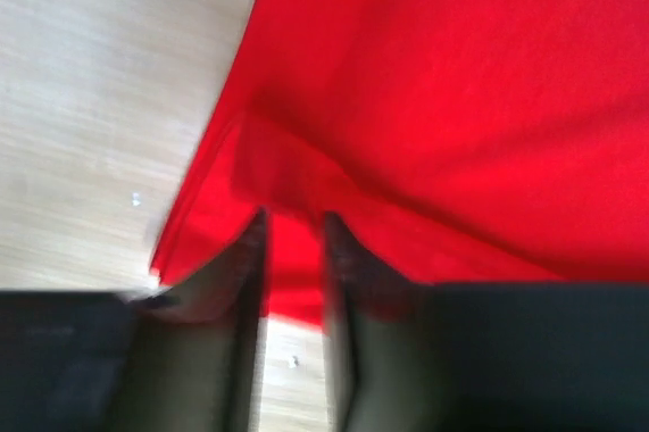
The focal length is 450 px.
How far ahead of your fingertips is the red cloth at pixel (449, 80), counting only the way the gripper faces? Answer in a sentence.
The along-axis distance from the fingertips to the red cloth at pixel (449, 80) works out to 5.3 cm.

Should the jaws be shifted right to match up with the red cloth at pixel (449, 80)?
yep

